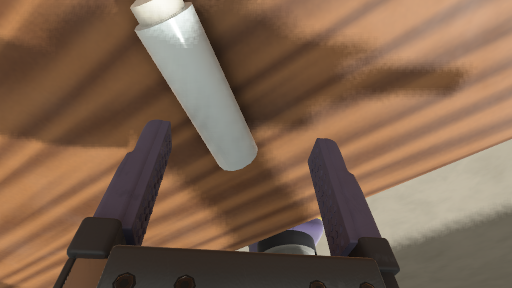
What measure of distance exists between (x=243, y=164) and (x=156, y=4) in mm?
94

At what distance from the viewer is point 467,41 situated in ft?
0.47

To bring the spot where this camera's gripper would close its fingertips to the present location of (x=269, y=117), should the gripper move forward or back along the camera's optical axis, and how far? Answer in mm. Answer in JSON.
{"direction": "forward", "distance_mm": 42}

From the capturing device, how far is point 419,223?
186.3 cm

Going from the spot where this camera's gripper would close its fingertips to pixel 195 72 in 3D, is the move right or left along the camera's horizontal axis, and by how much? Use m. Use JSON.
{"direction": "left", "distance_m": 0.022}

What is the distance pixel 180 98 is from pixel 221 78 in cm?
2.3

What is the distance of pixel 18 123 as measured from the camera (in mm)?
167

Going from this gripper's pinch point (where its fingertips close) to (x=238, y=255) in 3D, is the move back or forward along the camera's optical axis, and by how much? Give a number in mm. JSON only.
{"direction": "back", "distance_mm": 63}

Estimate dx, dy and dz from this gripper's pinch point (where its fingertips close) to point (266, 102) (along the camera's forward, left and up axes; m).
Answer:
(0.034, -0.012, 0.025)

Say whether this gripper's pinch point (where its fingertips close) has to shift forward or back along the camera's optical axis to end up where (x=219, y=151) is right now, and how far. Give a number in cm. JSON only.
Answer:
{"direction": "forward", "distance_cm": 2.3}

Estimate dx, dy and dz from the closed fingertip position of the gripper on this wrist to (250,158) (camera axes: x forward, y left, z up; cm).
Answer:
(3.3, -0.2, -1.0)

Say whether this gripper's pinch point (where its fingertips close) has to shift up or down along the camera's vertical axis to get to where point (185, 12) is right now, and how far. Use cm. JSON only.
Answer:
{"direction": "up", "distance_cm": 5.4}

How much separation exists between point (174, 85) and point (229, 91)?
0.03 m

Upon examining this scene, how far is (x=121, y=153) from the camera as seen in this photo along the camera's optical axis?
0.614 feet

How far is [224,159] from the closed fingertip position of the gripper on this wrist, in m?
0.03

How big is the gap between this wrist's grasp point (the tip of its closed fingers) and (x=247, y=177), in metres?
0.08

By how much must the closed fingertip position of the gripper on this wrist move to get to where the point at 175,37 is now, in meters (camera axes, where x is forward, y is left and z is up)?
(-0.020, 0.028, 0.044)

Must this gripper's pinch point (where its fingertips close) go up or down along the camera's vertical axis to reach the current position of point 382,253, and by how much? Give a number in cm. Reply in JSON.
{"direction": "down", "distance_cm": 3.6}

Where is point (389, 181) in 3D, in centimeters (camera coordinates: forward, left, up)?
(22.0, -11.1, -3.1)

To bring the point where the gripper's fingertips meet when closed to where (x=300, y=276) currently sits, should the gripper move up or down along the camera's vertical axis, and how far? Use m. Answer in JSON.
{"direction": "down", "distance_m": 0.034}
